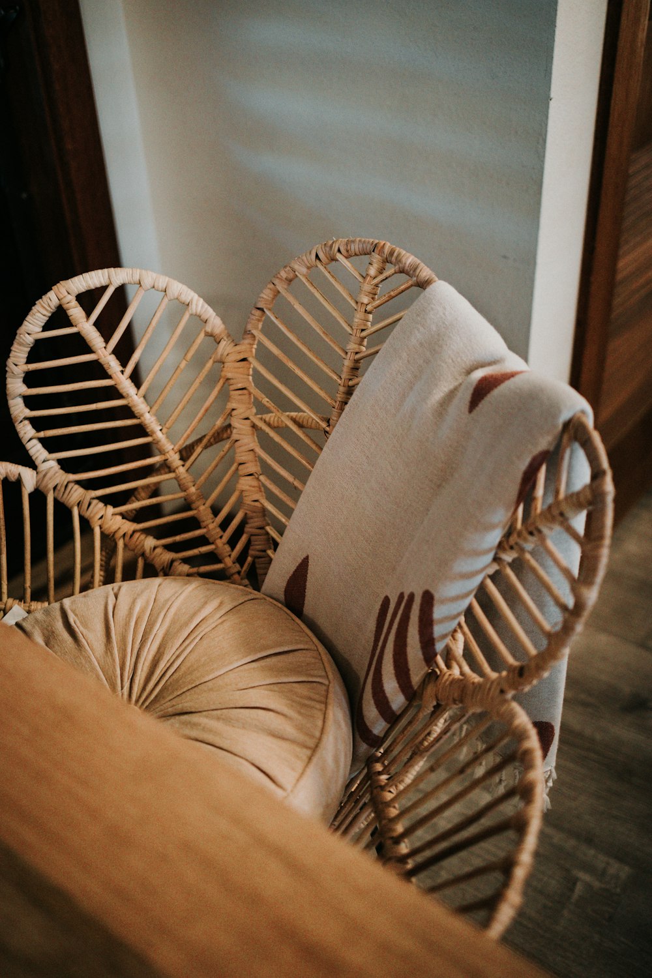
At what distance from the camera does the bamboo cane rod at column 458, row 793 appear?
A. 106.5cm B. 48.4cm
A. 106.5cm
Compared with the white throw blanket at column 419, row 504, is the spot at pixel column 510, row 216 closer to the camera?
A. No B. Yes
A. No
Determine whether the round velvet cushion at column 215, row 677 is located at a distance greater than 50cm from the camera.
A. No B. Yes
B. Yes
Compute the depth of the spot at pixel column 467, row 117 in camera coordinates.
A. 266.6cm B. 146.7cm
B. 146.7cm
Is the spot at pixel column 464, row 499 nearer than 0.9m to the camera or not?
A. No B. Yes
A. No
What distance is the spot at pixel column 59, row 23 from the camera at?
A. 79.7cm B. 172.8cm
B. 172.8cm
